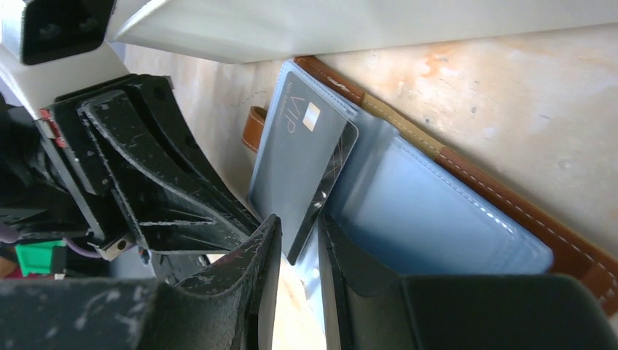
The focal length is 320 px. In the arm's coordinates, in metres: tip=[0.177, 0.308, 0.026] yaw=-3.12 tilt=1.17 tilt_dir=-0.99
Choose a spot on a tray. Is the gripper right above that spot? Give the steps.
Tray: at (364, 29)
Spot straight below the gripper: (306, 220)
Offset right in the image ~ 0.045 m
Offset up in the image ~ 0.072 m
Image right, in the arm's axes = (cos(yaw), sin(yaw)) = (cos(-3.12), sin(-3.12)) = (-1.000, -0.022)
Image up, in the arm's axes = (-sin(yaw), cos(yaw)) = (0.022, -1.000)
Move = offset right * image right + offset up * image up = 0.045 * (-1.000, -0.022) + 0.072 * (0.022, -1.000) = (-0.043, -0.073) m
Target = tip + move = (0.177, 0.308) + (-0.043, -0.073) = (0.134, 0.235) m
Distance to move = sqrt((-0.043)**2 + (-0.073)**2) = 0.085 m
Lined up (within 0.02 m)? 0.085 >= 0.02, so no
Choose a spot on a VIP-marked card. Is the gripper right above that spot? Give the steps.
VIP-marked card: at (300, 164)
Spot straight below the gripper: (306, 220)
Offset right in the image ~ -0.003 m
Offset up in the image ~ 0.026 m
Image right, in the arm's axes = (cos(yaw), sin(yaw)) = (cos(-3.12), sin(-3.12)) = (-1.000, -0.022)
Image up, in the arm's axes = (-sin(yaw), cos(yaw)) = (0.022, -1.000)
Move = offset right * image right + offset up * image up = -0.003 * (-1.000, -0.022) + 0.026 * (0.022, -1.000) = (0.004, -0.026) m
Target = tip + move = (0.177, 0.308) + (0.004, -0.026) = (0.181, 0.282) m
Distance to move = sqrt(0.004**2 + (-0.026)**2) = 0.026 m
Lined up (within 0.02 m)? 0.026 >= 0.02, so no
